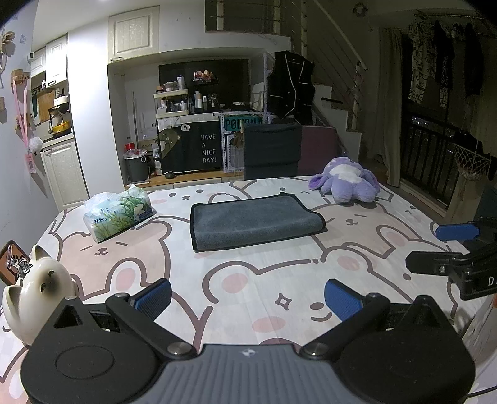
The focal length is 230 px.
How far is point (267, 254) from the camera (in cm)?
45.8
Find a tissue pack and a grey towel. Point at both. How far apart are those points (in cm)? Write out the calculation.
Tissue pack: at (120, 213), depth ≈ 50.2 cm
Grey towel: at (255, 221), depth ≈ 54.1 cm
Difference across the image ≈ 32.7 cm
Depth difference = 54.1 - 50.2 = 3.9 cm
Straight-line distance = sqrt(difference across the image^2 + depth difference^2) = sqrt(32.7^2 + 3.9^2) = 32.9 cm
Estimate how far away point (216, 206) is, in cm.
60.1
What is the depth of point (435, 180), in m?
2.135
